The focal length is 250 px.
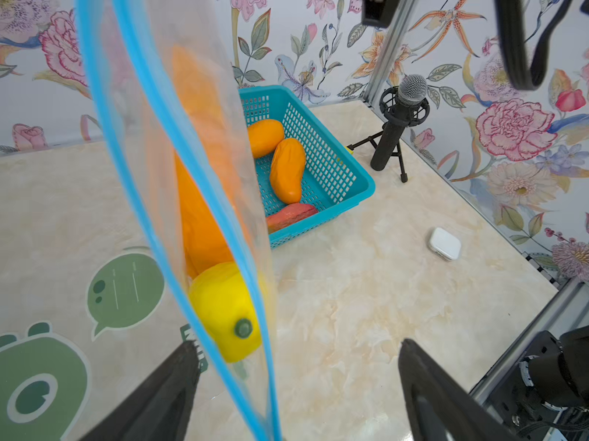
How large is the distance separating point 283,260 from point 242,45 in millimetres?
470

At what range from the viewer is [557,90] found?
1.625 ft

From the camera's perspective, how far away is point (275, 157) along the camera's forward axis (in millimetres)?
510

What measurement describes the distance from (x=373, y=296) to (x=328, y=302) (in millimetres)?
86

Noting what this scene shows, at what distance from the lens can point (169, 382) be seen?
0.079m

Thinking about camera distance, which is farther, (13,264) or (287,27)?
(287,27)

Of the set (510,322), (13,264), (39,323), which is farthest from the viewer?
(510,322)

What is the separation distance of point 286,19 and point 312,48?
0.360 ft

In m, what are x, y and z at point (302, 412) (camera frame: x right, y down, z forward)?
(0.011, 0.237, 0.332)

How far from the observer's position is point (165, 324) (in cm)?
36.0

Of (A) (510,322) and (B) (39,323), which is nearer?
(B) (39,323)

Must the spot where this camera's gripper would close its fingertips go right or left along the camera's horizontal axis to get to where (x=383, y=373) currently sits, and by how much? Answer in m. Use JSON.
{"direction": "right", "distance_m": 0.133}

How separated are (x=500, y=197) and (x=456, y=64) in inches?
13.76

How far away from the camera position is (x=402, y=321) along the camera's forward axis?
426mm

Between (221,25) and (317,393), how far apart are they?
25.83 inches

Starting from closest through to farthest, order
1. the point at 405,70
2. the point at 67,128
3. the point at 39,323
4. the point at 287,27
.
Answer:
the point at 39,323 < the point at 67,128 < the point at 287,27 < the point at 405,70

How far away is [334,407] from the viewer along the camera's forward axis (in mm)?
341

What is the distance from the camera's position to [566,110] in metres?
0.494

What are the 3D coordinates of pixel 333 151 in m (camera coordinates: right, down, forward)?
(0.079, -0.132, 0.500)

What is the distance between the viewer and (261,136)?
20.92 inches

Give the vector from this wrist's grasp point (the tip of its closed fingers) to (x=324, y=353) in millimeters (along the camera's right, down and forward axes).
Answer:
(44, 139, 280)

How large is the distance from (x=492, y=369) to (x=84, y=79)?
2.840ft

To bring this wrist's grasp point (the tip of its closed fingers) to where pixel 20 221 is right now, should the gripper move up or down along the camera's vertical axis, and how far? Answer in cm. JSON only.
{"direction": "up", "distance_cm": 4.7}

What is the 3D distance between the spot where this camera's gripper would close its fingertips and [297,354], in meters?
0.305

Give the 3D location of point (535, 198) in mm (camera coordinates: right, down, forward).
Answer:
(578, -50, 580)

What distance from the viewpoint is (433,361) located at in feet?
0.263

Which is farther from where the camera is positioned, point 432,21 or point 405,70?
point 405,70
